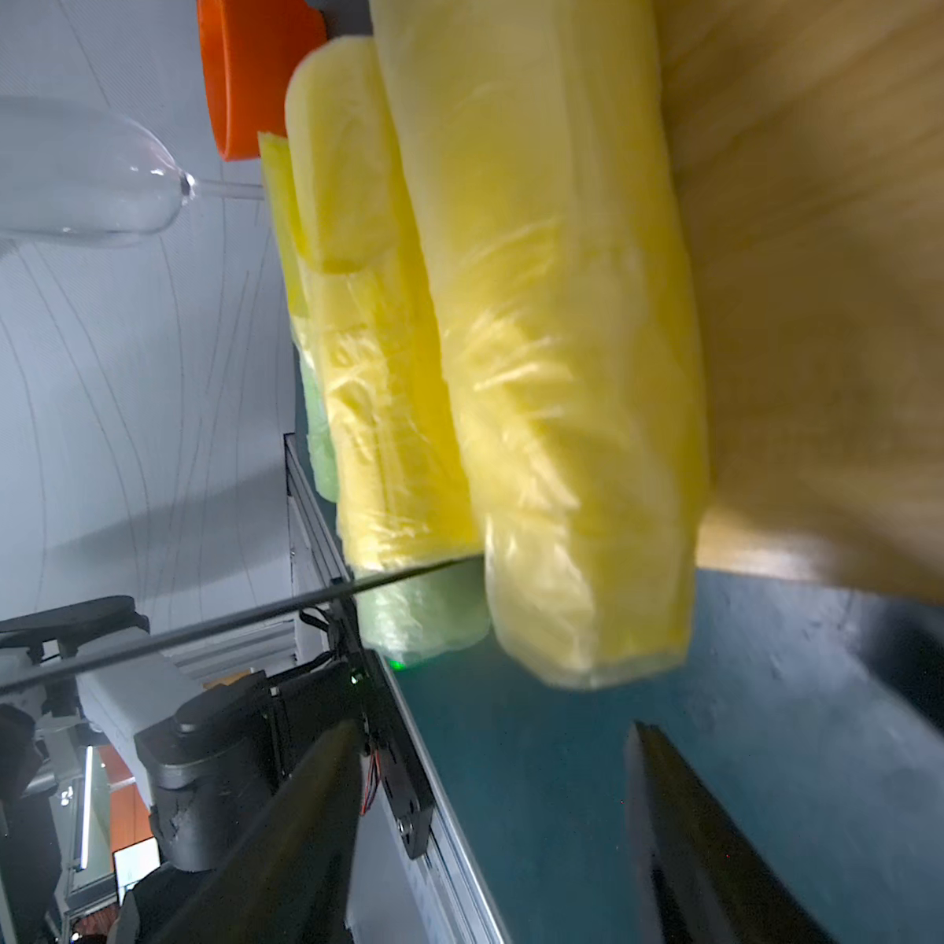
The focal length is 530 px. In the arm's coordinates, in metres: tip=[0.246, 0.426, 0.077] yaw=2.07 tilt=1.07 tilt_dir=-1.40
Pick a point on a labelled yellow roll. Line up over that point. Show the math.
Labelled yellow roll: pixel (405, 496)
Spot straight below the gripper: (693, 676)
Gap right in the image: about -0.059 m
Gap up in the image: about 0.033 m
Image right, in the arm's axes = (cos(yaw), sin(yaw)) = (cos(2.07), sin(2.07)) = (-0.479, 0.878)
Image up, in the arm's axes = (-sin(yaw), cos(yaw)) = (-0.878, -0.479)
Move = gap right * image right + gap up * image up = -0.059 * (-0.479, 0.878) + 0.033 * (-0.878, -0.479) = (-0.001, -0.068) m
Goal = tip + move = (0.246, 0.426) + (-0.001, -0.068) = (0.245, 0.358) m
Distance to move = sqrt((-0.001)^2 + (-0.068)^2) = 0.068 m
Lined up already (within 0.02 m)? 0.068 >= 0.02, so no
